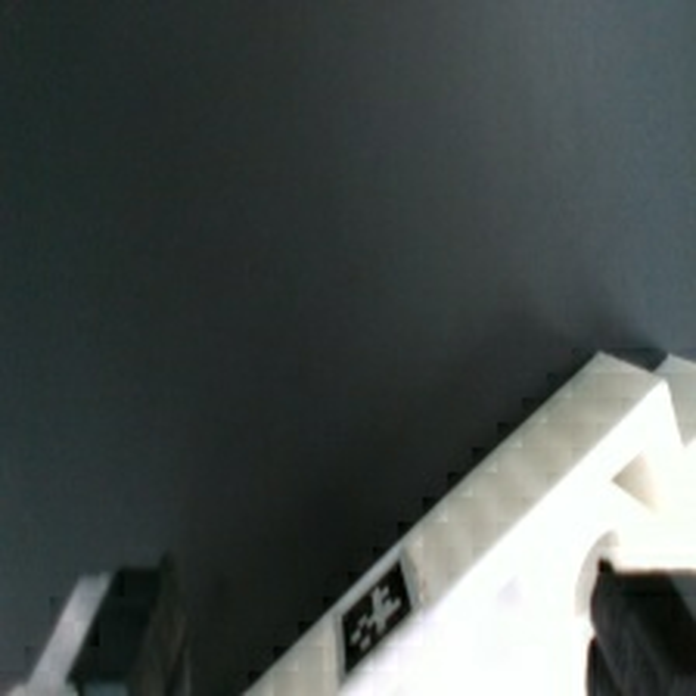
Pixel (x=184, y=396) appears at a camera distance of 14.4 cm.
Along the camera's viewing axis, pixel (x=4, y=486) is 14.4 cm out.
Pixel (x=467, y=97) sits 14.5 cm from the camera.
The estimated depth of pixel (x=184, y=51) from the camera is 13.8 cm.
